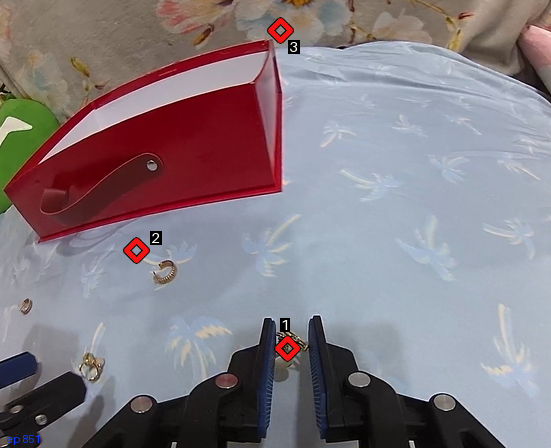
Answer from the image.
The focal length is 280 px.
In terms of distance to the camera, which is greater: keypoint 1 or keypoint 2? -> Keypoint 2.
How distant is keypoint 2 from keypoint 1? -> 15 cm.
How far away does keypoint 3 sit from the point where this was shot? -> 46 cm.
